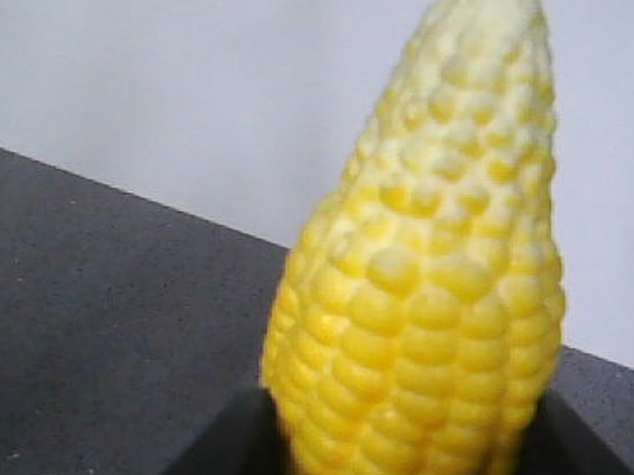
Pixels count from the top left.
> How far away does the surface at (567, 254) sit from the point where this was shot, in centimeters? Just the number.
58.8
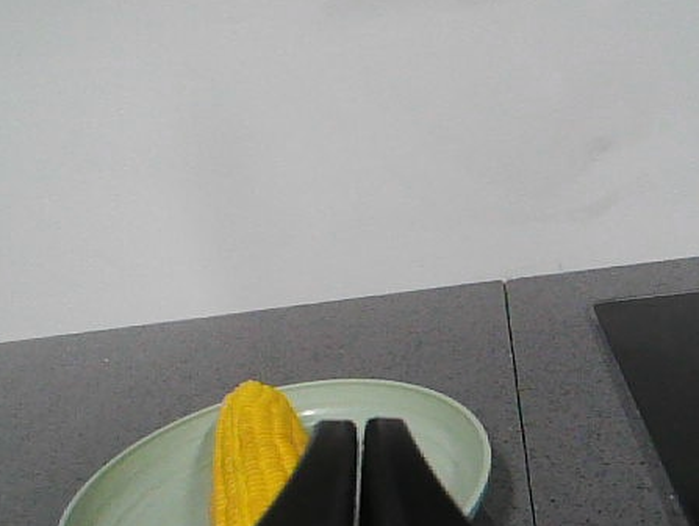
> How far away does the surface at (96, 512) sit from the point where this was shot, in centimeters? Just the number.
35.5
